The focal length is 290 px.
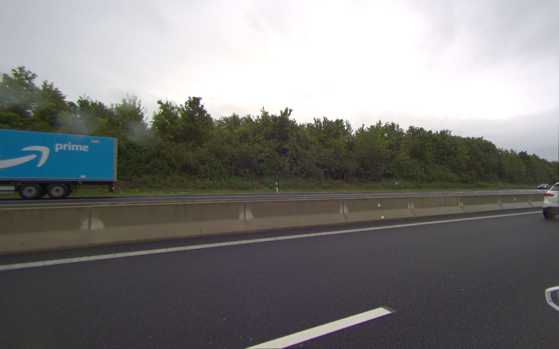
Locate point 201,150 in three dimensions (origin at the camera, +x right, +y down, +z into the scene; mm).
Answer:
(-9235, -2930, 32931)

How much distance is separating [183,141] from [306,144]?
19331 millimetres

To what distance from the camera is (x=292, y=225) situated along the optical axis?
8320 mm

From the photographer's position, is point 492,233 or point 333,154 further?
point 333,154

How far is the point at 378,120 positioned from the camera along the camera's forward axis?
52.6m

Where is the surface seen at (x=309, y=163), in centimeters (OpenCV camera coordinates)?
(386, -175, 3923)

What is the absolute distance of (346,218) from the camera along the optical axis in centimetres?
949

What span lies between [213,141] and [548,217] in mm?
29169

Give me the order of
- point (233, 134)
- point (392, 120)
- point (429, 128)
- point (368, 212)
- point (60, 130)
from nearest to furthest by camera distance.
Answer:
1. point (368, 212)
2. point (60, 130)
3. point (233, 134)
4. point (392, 120)
5. point (429, 128)

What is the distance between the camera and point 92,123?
26.6 meters

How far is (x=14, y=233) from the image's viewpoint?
5.37 meters

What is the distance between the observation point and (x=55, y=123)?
2737cm

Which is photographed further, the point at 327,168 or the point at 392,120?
the point at 392,120

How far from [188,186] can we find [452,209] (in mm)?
23319

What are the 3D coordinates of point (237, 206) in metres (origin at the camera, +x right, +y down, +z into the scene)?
(-1.18, 0.77, 7.68)

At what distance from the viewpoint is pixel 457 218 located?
10496mm

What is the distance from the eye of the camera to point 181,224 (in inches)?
270

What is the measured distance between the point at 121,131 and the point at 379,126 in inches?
1637

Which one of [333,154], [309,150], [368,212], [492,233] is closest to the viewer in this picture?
[492,233]

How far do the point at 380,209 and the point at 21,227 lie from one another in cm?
989

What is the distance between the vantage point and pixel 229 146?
33.2 metres

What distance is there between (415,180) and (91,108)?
50096mm

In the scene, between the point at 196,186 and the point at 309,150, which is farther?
the point at 309,150
